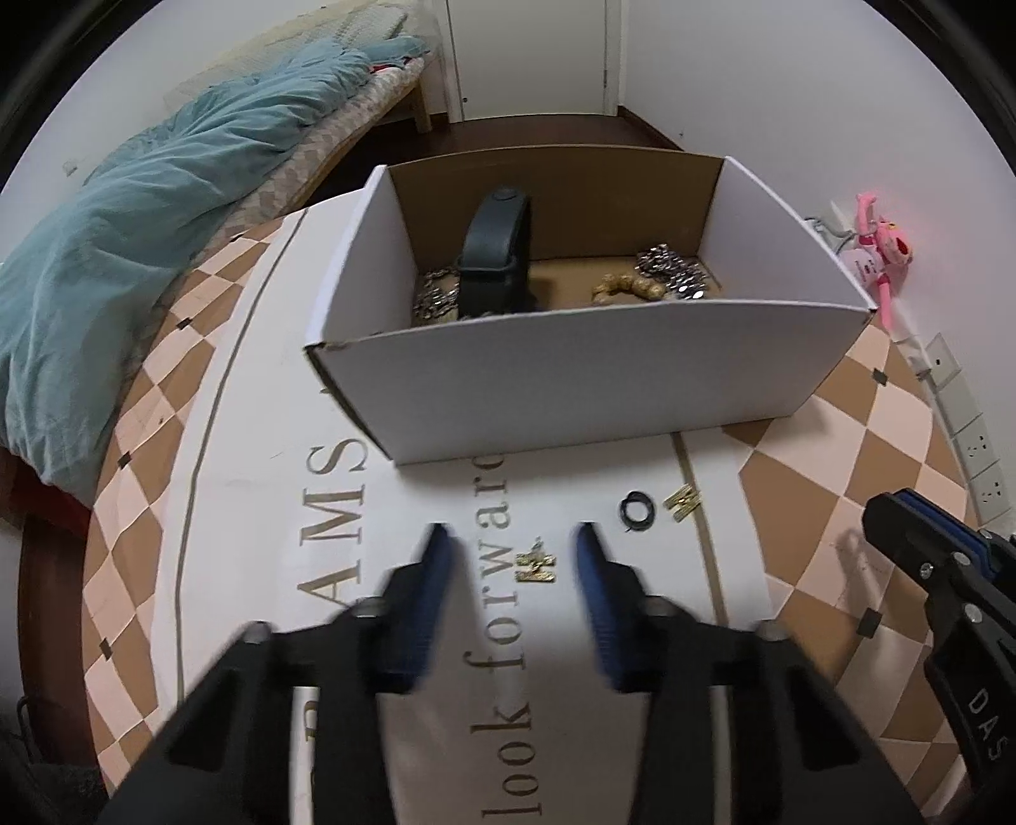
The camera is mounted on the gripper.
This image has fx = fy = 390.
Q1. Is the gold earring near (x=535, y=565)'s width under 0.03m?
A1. yes

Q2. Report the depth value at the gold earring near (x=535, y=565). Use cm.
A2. Its depth is about 12.5cm.

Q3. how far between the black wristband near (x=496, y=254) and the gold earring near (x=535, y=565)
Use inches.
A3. 4.4in

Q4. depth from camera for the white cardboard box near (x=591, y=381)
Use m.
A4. 0.110m or so.

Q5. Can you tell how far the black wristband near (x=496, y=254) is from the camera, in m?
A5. It's about 0.134m away.

